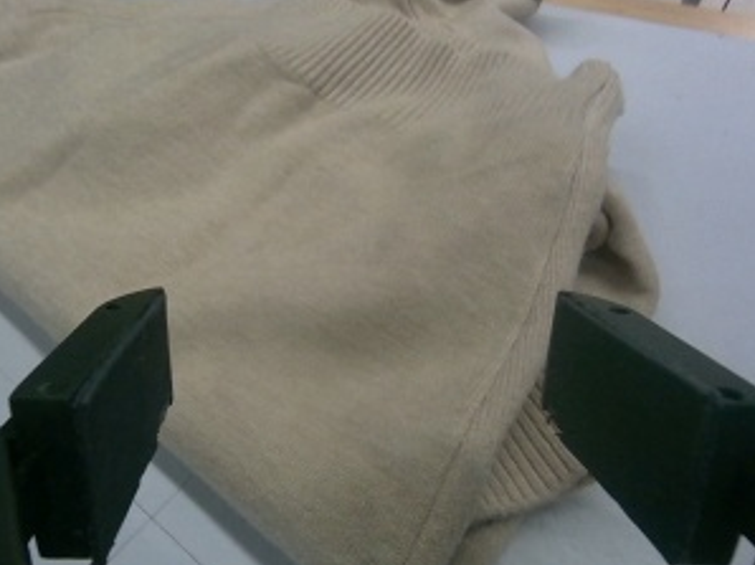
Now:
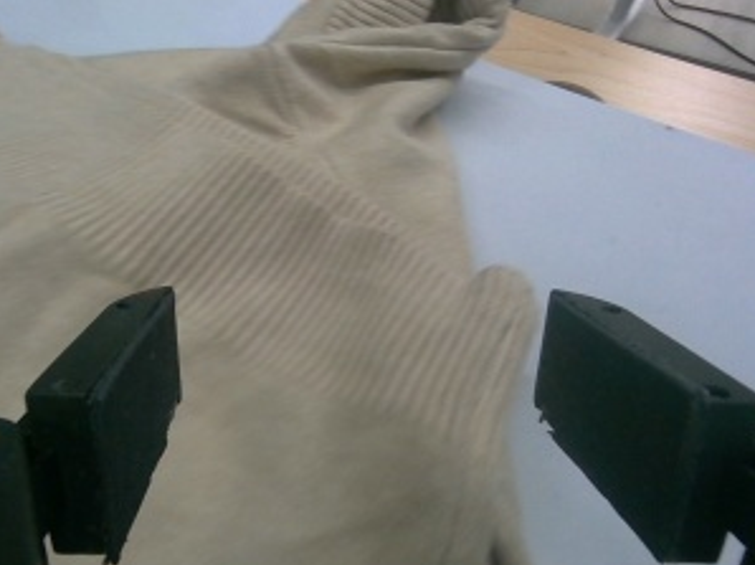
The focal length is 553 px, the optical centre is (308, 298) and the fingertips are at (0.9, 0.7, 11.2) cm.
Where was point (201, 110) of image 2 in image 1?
[348, 1]
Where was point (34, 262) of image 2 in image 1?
[242, 69]
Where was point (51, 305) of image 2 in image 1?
[253, 99]
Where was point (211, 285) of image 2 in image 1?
[368, 93]
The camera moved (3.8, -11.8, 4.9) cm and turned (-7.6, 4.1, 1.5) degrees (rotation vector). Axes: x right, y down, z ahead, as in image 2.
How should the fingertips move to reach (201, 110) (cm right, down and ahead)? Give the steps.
Same point in image 1: (348, 1)
Lens distortion: small
Without the rotation = (348, 1) rotated by (7.6, -4.1, -1.5) degrees = (301, -101)
Shift in y = -101 − 110 = -211 px
Pixels from centre = -101 − 298 = -399 px
Depth = (focal length × move down − pixels from centre × move ahead) / shift = (553 × (-11.8) − (-399) × 4.9) / (-211) = (-6525.4 − (-1955.1)) / (-211) = -4570.3 / (-211) = 21.7 cm
Right of the camera = (x − centre x) × depth / focal length = (201 − 308) × 21.7 / 553 = -4.2 cm
Down from the camera = (y − centre y) × depth / focal length = (110 − 298) × 21.7 / 553 = -7.4 cm
Offset = (right, down, depth) − fingertips = (-4.2, -7.4, 21.7) − (0.9, 0.7, 11.2) = (-5.1, -8.1, 10.5) cm
Between the fingers? no
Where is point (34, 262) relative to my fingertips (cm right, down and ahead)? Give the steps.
Same point in image 1: (242, 69)
Lens distortion: small
Without the rotation = (242, 69) rotated by (7.6, -4.1, -1.5) degrees = (188, -23)
Shift in y = -23 − 262 = -285 px
Pixels from centre = -23 − 298 = -321 px
Depth = (focal length × move down − pixels from centre × move ahead) / shift = (553 × (-11.8) − (-321) × 4.9) / (-285) = (-6525.4 − (-1572.9)) / (-285) = -4952.5 / (-285) = 17.4 cm
Right of the camera = (x − centre x) × depth / focal length = (34 − 308) × 17.4 / 553 = -8.6 cm
Down from the camera = (y − centre y) × depth / focal length = (262 − 298) × 17.4 / 553 = -1.1 cm
Offset = (right, down, depth) − fingertips = (-8.6, -1.1, 17.4) − (0.9, 0.7, 11.2) = (-9.5, -1.8, 6.2) cm
Between the fingers? no
